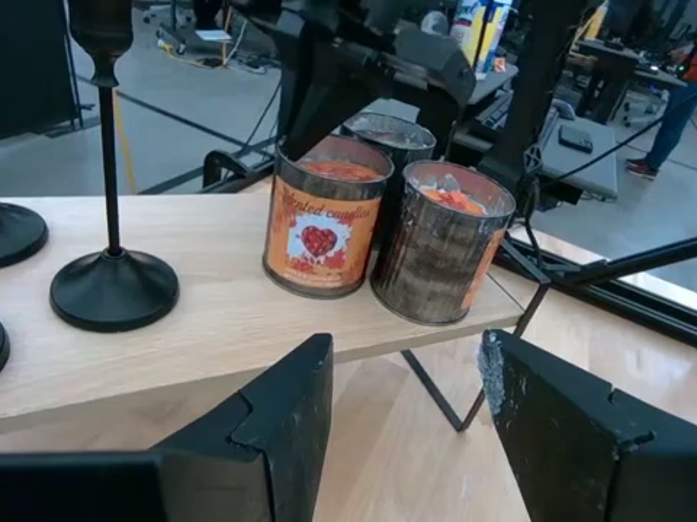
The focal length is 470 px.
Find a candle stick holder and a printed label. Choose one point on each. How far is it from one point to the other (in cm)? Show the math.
Candle stick holder: at (116, 287), depth ≈ 26.2 cm
Printed label: at (320, 231), depth ≈ 28.9 cm
Difference across the image ≈ 11.7 cm
Depth difference = 28.9 − 26.2 = 2.7 cm
Distance = √(difference across the image² + depth difference²) = √(11.7² + 2.7²) = 12.0 cm
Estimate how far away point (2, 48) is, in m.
2.128
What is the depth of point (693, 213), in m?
3.570
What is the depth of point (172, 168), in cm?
255.2
